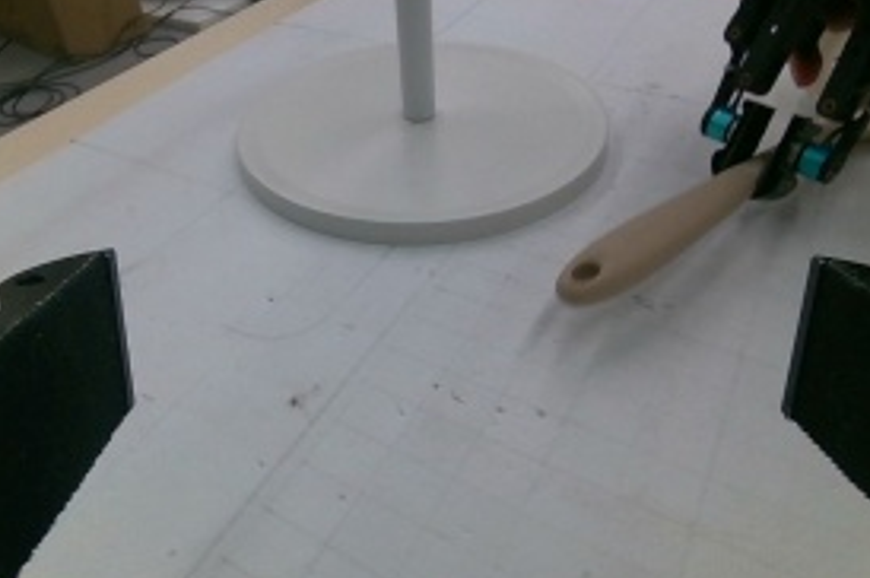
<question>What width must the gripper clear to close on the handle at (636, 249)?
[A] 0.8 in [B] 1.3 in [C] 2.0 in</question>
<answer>A</answer>
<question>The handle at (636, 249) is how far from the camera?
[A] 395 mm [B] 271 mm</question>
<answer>B</answer>
